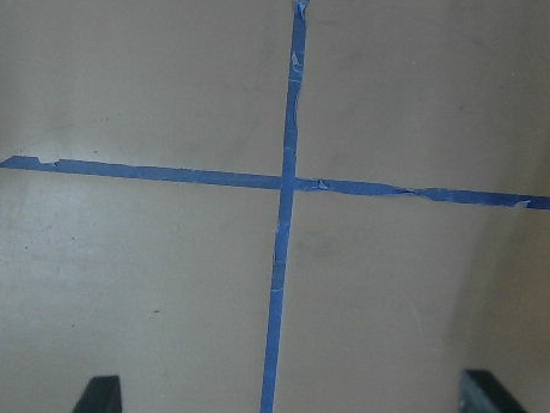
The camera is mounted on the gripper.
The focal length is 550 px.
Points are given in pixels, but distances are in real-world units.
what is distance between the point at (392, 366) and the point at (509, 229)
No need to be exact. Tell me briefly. I'd say 140 millimeters.
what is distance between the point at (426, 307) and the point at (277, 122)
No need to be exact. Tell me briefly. I'd say 183 millimeters.
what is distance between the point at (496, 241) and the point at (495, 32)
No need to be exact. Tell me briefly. I'd say 155 millimeters.
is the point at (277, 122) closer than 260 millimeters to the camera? no
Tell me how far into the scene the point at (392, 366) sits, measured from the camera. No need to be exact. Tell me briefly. It's 446 millimeters away.
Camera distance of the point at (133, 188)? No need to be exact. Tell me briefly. That's 415 millimeters.
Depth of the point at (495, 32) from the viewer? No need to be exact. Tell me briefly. Depth: 404 millimeters.
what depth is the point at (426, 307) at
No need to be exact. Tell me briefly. 438 millimeters.
